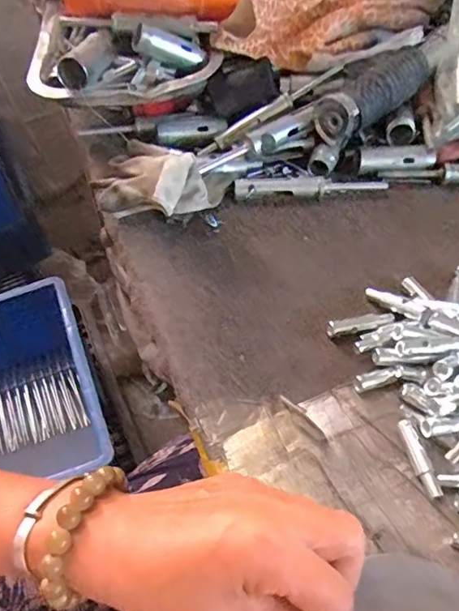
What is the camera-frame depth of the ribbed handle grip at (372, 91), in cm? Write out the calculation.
Opposite edges: (316, 132), (426, 56)
True size across the view ≈ 11.9 cm
Apparent size = sqrt((426 - 316)^2 + (132 - 56)^2) = 134 px
Focal length ≈ 510 px
Distance from the camera = focal length * true size / apparent size = 510 * 11.9 / 134 = 45.3 cm
